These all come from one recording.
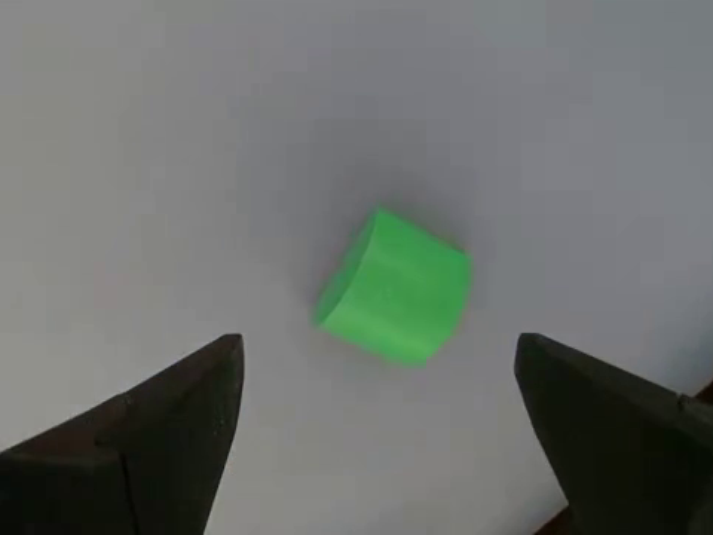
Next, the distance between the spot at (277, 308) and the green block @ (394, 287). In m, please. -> 0.040
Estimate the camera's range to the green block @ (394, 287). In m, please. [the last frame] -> 0.128
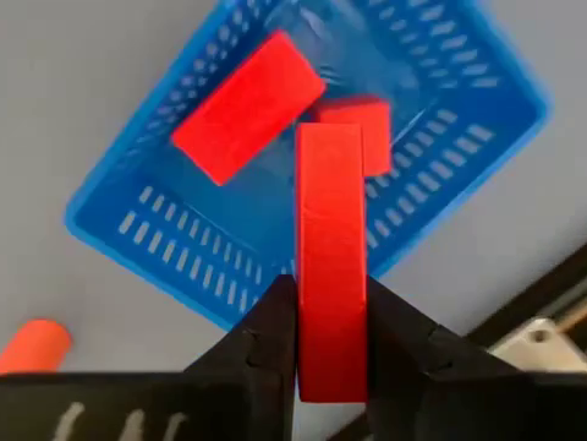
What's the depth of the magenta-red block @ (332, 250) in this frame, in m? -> 0.084
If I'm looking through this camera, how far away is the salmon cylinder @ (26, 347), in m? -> 0.207
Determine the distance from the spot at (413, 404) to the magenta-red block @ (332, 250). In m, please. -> 0.034
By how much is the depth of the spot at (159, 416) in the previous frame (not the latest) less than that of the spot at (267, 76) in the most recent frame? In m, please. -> 0.082
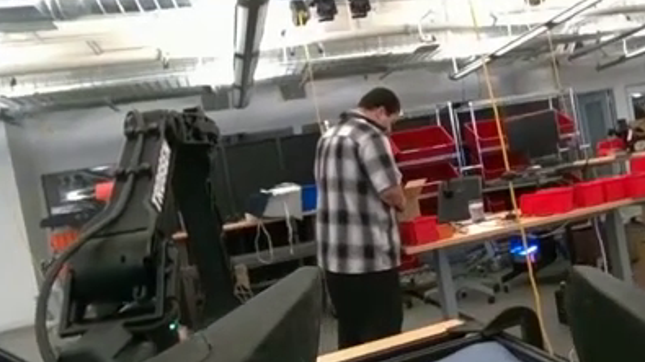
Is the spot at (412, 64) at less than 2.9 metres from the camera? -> No.
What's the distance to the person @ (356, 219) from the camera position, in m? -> 1.924
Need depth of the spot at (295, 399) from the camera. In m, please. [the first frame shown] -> 0.163
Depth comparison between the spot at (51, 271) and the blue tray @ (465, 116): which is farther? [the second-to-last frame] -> spot at (51, 271)
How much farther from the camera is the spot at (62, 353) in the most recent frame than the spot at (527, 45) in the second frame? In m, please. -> 0.175
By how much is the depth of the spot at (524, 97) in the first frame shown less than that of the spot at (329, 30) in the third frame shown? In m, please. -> 4.518
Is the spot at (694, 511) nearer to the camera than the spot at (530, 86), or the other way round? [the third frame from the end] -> spot at (694, 511)
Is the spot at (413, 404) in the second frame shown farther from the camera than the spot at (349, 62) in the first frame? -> No.
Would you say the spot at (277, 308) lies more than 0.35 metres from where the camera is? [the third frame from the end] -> No.
